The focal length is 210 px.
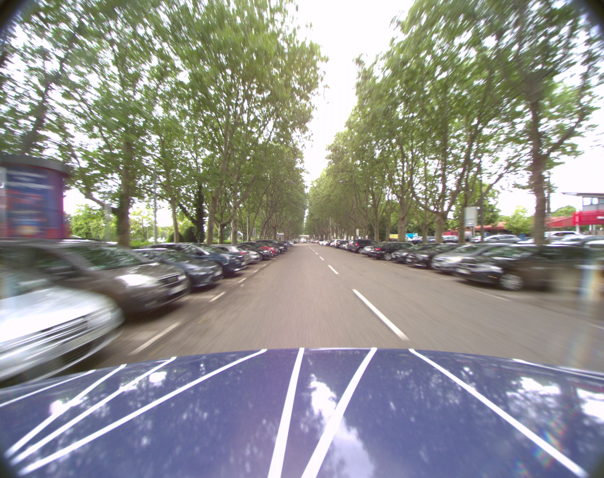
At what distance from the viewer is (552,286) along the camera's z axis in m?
6.18

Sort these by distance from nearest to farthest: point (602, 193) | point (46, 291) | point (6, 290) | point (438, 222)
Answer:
point (6, 290)
point (46, 291)
point (438, 222)
point (602, 193)

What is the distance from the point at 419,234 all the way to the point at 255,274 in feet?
231

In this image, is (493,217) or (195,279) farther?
(493,217)

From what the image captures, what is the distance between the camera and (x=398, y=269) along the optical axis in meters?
11.7

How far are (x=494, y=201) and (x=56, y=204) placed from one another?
61851 millimetres

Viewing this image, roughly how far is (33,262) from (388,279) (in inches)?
395

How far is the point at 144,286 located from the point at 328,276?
697 centimetres

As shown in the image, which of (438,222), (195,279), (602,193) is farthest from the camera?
(602,193)

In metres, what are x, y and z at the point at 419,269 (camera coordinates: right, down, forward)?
(6.69, 1.76, 12.07)

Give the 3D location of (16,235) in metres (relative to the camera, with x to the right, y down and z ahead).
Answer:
(-7.99, -0.10, 6.01)

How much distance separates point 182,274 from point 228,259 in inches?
104

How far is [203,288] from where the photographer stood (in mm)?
6554

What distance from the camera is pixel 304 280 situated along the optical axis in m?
8.89

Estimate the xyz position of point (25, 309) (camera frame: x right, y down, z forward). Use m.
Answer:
(-3.59, 0.91, 2.77)

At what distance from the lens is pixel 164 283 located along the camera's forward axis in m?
4.65

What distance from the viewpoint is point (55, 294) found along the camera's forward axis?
3851 millimetres

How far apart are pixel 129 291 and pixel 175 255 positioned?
405 cm

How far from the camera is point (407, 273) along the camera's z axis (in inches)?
409

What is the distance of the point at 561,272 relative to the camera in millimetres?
6207

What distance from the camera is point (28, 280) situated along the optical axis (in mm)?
3990

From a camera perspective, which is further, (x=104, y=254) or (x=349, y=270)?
(x=349, y=270)
